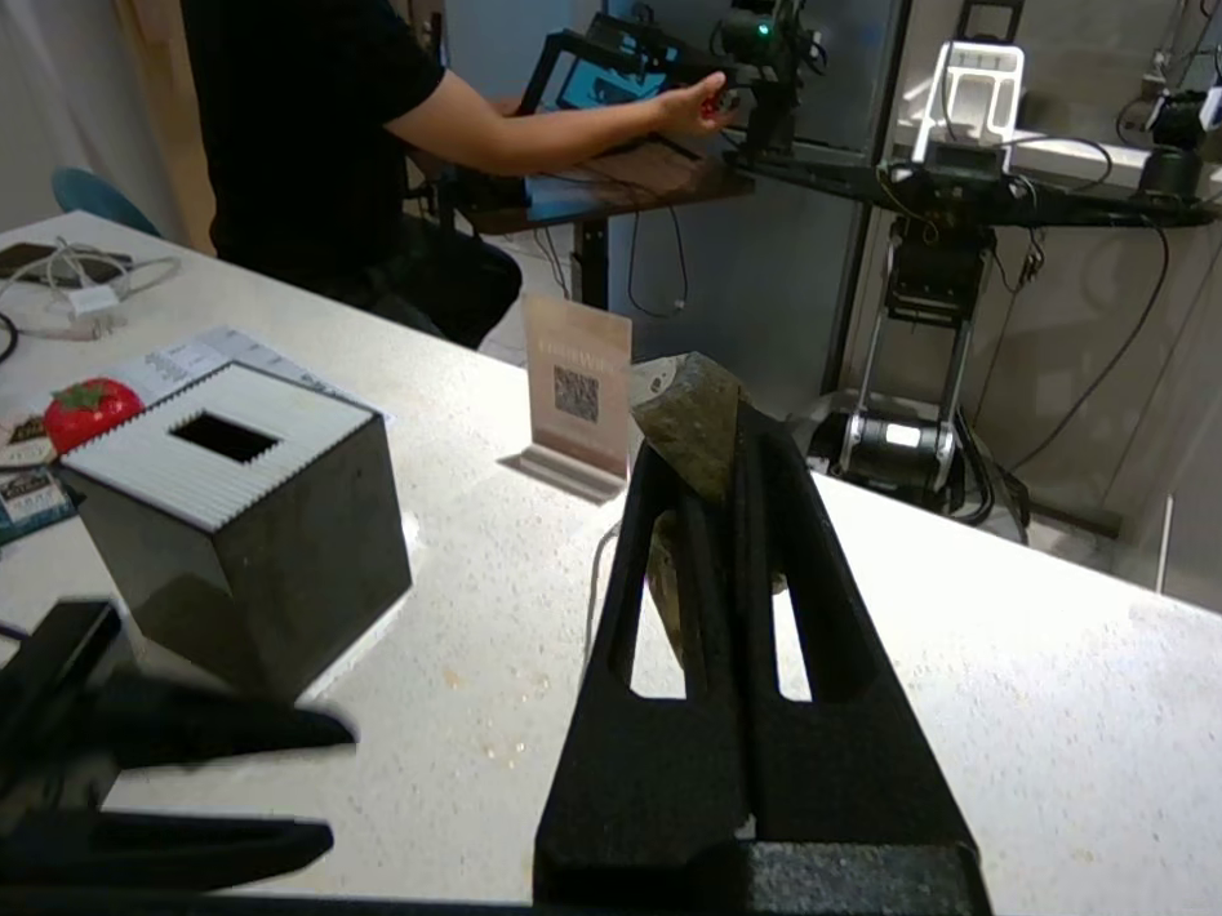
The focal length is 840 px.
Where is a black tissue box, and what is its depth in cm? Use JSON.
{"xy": [231, 530], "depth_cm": 44.0}
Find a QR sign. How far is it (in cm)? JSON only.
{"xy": [580, 386], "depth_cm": 66.9}
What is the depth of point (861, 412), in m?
1.542
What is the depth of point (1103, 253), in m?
1.558
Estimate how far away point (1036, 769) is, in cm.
49.6
